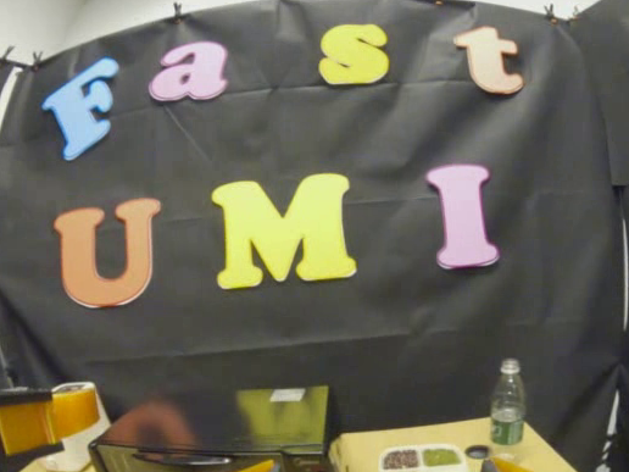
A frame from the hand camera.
Tell me how far into the scene the white compartment tray seen at (426, 466) sits, measured from the camera.
[a] 52.1 centimeters
[b] 35.2 centimeters
[c] 114.0 centimeters
[d] 77.1 centimeters

[a] 52.1 centimeters

I'd like to know which is nearer the camera: the oven seen at (226, 460) or the plastic bottle seen at (507, 405).
[a] the plastic bottle
[b] the oven

[b] the oven

am i right that pixel (389, 126) is further from camera than pixel (310, 445)
[a] No
[b] Yes

[b] Yes

Find the depth of pixel (374, 196).
[a] 24.1 centimeters
[b] 100.2 centimeters
[c] 38.7 centimeters
[d] 62.3 centimeters

[b] 100.2 centimeters

Please tell me the depth of pixel (88, 122) as seen from the camera.
[a] 65.4 centimeters
[b] 95.4 centimeters

[b] 95.4 centimeters

From where this photo was taken, how far away is pixel (400, 321)?
[a] 62.7 centimeters
[b] 92.9 centimeters

[b] 92.9 centimeters

I want to know how far the oven seen at (226, 460) is from the plastic bottle seen at (507, 405).
[a] 27.8 centimeters
[b] 44.9 centimeters

[b] 44.9 centimeters

